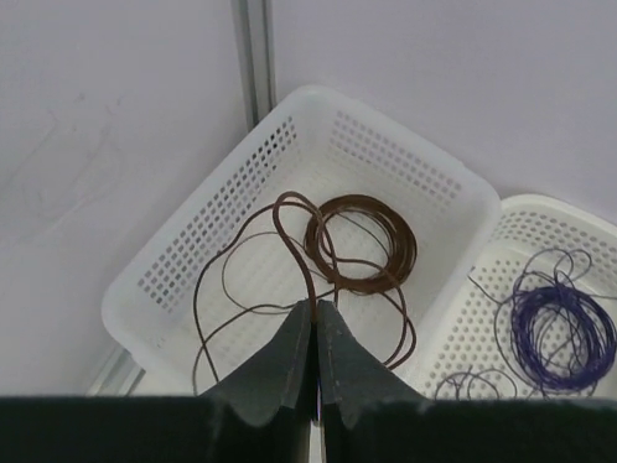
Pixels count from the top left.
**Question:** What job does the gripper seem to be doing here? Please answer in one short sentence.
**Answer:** It seems to be picking up or placing a brown wire at a white basket.

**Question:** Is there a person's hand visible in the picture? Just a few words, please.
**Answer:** No, none visible.

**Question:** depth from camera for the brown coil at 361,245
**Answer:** 58.1 centimeters

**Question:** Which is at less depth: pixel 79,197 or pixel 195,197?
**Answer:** pixel 79,197

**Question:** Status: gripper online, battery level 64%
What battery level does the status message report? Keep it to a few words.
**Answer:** 64%

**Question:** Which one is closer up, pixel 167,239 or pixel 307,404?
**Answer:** pixel 307,404

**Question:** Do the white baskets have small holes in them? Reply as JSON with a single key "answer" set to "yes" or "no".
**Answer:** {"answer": "yes"}

